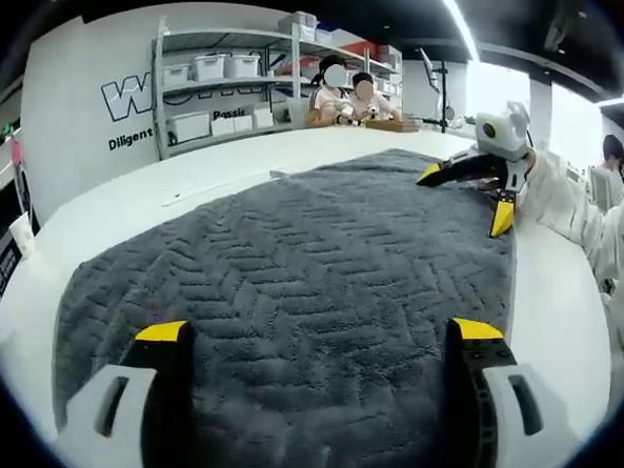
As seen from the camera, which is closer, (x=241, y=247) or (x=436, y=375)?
(x=436, y=375)

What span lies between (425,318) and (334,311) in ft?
0.186

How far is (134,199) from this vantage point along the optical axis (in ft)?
1.109

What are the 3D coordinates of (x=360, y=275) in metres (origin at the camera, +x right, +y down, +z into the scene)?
(0.034, 0.029, 0.152)

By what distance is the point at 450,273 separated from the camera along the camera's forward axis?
145 mm

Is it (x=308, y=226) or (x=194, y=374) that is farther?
(x=308, y=226)

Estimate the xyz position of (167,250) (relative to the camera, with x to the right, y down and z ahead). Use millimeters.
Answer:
(-137, 17, 179)

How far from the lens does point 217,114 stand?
222.5 cm

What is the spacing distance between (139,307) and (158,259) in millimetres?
60

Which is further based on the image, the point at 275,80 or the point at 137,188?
the point at 275,80

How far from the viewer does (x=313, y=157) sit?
494 millimetres

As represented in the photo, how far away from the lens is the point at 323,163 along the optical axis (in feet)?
1.417

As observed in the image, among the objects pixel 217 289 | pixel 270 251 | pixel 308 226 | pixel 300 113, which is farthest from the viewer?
pixel 300 113

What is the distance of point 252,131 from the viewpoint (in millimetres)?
2168

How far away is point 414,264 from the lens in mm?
158

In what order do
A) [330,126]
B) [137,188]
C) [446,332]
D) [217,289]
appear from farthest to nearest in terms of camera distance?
[330,126] → [137,188] → [217,289] → [446,332]

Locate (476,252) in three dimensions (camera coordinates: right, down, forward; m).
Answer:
(0.150, 0.019, 0.163)

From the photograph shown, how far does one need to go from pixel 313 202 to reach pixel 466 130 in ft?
10.710

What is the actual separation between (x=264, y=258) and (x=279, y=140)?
731 millimetres

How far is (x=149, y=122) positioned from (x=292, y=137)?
6.583ft

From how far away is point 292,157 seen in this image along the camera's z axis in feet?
1.642

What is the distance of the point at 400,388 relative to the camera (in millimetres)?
80

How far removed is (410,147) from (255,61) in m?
1.998
